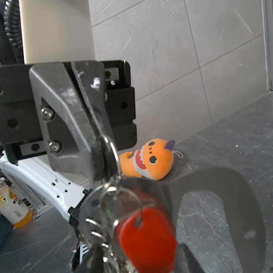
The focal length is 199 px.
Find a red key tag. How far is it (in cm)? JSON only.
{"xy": [146, 246], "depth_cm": 8.2}
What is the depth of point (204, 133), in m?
0.70
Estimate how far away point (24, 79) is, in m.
0.12
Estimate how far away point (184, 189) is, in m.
0.54
